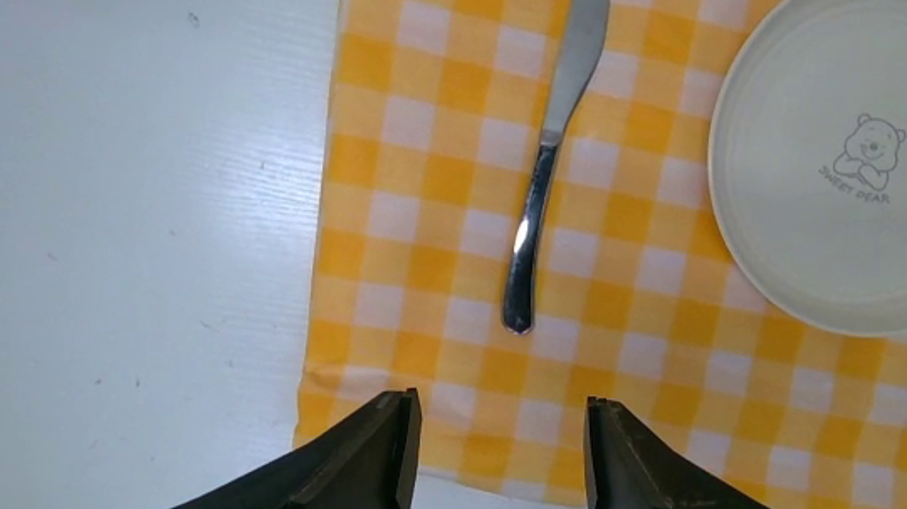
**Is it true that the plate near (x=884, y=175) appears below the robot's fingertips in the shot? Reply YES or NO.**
NO.

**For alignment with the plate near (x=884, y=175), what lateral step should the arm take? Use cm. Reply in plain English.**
For the fingers to line up with the plate near (x=884, y=175), the hand should shift 20.8 centimetres right.

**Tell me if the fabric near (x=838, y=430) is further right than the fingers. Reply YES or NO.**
YES.

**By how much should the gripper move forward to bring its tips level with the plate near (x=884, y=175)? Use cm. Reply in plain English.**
Ignoring sideways offset, the plate near (x=884, y=175) is ahead of the fingertips along the approach axis by 22.6 centimetres.

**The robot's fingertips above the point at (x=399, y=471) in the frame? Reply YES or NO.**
YES.

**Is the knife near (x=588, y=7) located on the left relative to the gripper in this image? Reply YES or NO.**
NO.

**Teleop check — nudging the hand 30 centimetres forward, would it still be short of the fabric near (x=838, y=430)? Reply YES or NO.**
NO.

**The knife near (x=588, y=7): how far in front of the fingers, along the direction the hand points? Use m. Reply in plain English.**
In the pointing direction, the distance still to close between the jaws and the knife near (x=588, y=7) is 0.276 metres.

